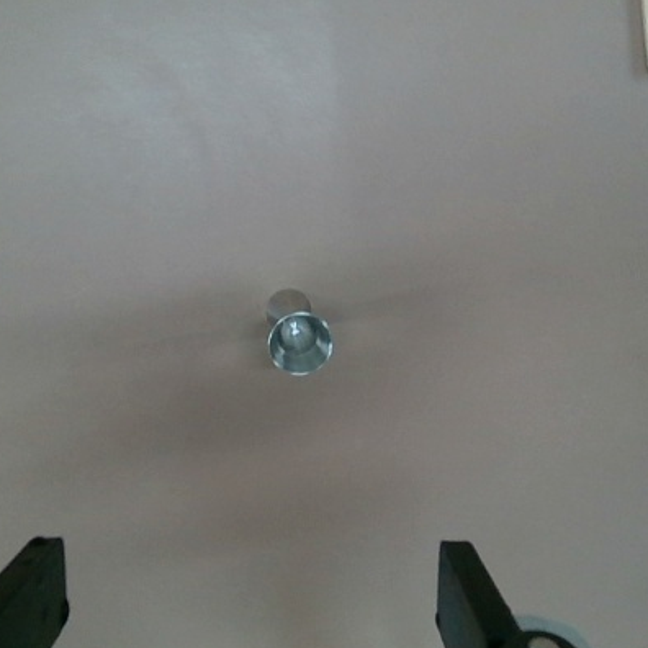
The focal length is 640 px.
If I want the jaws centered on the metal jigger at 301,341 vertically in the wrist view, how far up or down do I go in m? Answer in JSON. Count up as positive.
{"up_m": 0.010}
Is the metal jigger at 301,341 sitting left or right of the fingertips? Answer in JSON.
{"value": "right"}
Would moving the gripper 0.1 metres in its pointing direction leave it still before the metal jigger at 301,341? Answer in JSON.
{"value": true}
